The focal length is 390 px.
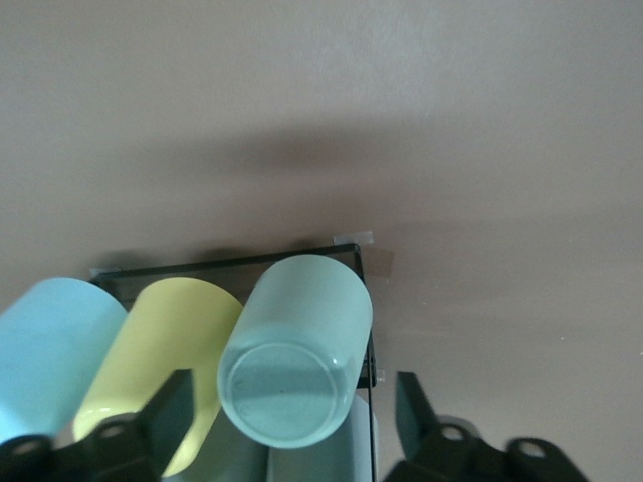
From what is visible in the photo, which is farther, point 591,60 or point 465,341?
point 465,341

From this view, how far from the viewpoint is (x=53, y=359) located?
19.9 cm

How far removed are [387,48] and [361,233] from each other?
0.429 feet

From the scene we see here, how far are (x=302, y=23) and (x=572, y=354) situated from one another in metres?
0.340

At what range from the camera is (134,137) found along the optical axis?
11.22 inches

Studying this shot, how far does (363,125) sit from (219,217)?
0.426 feet

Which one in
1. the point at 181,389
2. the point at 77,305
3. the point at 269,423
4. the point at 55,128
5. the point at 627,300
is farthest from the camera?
the point at 627,300

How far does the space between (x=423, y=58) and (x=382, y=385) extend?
27.1 centimetres

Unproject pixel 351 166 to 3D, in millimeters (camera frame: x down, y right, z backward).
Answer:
(-56, 20, -284)

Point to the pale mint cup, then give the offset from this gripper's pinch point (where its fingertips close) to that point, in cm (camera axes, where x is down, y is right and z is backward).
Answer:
(296, 346), offset (-1.9, 0.0, 1.3)

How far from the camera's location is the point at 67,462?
103 mm

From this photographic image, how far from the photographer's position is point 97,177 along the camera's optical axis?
0.298m

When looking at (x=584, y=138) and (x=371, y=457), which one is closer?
(x=371, y=457)

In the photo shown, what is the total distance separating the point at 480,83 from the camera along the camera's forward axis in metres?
0.259

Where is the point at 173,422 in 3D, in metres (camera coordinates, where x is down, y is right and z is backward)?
(0.061, -0.051, -0.131)

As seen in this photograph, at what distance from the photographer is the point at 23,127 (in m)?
0.287

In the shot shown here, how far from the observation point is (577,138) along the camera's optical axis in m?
0.268

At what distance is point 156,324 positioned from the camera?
0.204m
